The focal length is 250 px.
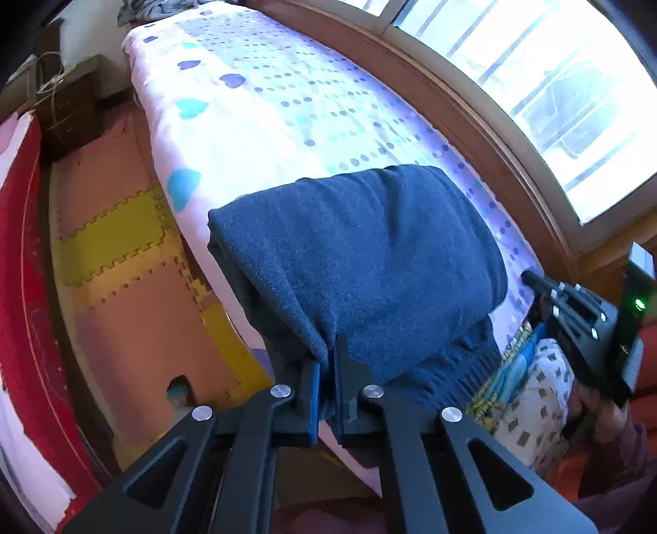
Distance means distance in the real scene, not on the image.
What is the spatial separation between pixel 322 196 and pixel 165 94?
0.272 metres

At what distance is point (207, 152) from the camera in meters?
0.192

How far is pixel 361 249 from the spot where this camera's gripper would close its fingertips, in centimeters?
5.5

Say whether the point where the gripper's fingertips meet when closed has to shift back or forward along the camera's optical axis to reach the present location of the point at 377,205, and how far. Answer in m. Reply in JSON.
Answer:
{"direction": "forward", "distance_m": 0.035}

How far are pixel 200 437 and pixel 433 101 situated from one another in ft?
1.726

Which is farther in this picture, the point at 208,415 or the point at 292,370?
the point at 292,370

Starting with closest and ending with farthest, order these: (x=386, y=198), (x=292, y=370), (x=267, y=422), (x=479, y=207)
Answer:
(x=267, y=422), (x=292, y=370), (x=386, y=198), (x=479, y=207)

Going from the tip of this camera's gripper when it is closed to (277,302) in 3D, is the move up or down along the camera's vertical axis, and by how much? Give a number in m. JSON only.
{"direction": "up", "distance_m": 0.024}

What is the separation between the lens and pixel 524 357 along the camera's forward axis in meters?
0.225

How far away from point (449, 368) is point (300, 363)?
0.134 meters

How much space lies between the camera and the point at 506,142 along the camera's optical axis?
1.161 feet

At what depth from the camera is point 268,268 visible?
0.371ft

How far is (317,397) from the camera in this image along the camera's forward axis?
0.248 feet

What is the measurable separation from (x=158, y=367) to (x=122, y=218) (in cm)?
62.5

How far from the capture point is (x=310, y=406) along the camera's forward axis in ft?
0.231

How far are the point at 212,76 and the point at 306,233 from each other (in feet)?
1.065

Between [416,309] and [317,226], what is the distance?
3.03 inches

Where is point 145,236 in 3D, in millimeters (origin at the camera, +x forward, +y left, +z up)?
(790, 721, 158)

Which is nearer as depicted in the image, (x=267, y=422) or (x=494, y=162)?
(x=267, y=422)

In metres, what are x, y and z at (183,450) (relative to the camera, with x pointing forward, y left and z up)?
(0.049, 0.041, -0.049)

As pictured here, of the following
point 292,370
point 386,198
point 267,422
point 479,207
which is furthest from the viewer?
point 479,207

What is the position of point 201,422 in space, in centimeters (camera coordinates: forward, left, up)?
(5.7, 3.7, -4.2)

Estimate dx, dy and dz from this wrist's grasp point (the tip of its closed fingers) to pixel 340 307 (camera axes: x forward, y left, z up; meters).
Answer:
(-0.008, -0.006, 0.020)

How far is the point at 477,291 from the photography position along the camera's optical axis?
175 mm

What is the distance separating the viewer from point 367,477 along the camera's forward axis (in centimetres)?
14.2

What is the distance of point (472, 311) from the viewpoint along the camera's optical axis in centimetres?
17.1
